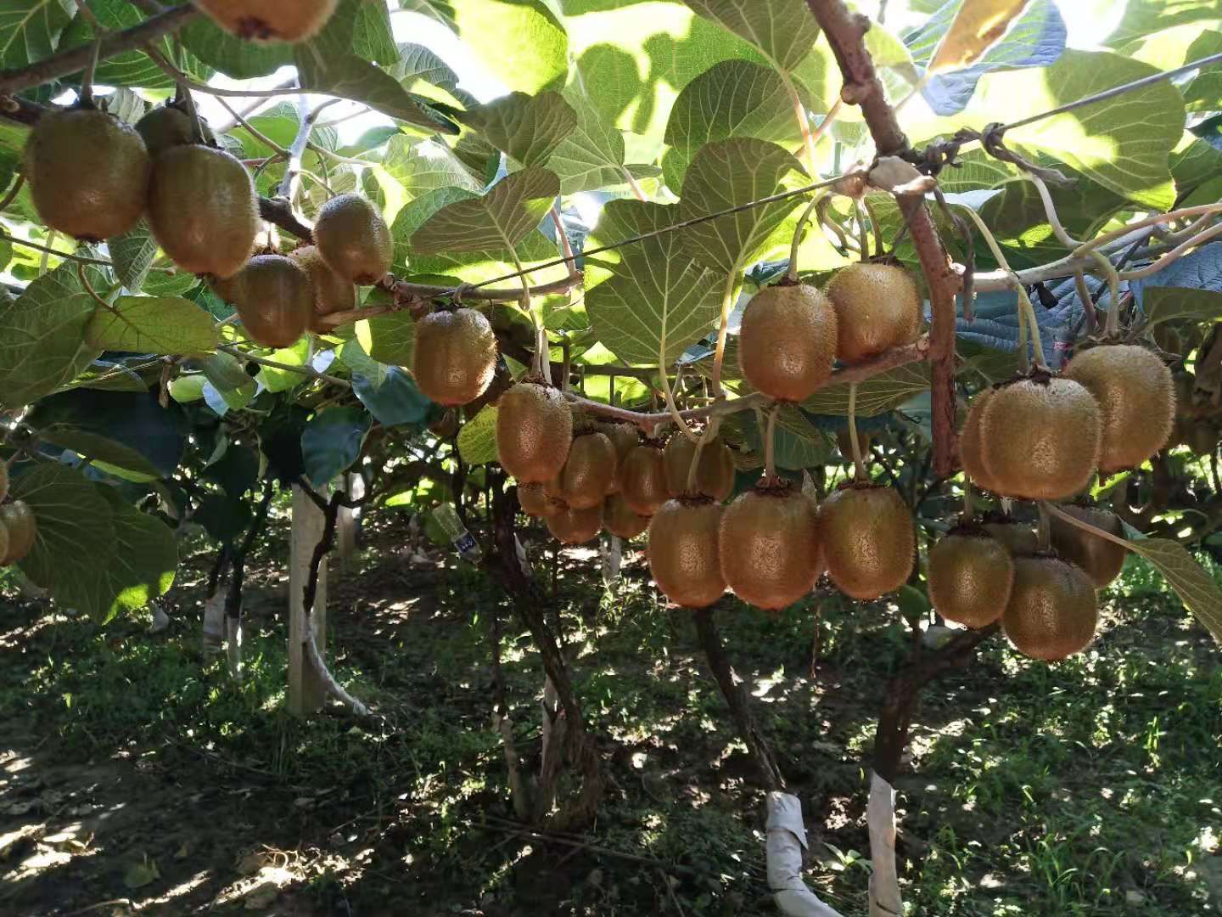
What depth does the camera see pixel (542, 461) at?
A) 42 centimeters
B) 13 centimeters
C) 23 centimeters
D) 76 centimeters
D
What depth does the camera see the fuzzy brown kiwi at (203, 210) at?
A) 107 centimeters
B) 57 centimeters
B
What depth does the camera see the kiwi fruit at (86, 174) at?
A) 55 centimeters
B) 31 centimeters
A
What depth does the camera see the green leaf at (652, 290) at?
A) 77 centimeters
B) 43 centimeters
A
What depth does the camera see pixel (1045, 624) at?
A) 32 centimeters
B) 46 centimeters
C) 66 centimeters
C
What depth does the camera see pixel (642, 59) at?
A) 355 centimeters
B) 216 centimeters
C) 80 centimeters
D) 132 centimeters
C
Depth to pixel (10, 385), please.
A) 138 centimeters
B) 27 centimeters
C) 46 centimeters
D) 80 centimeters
D
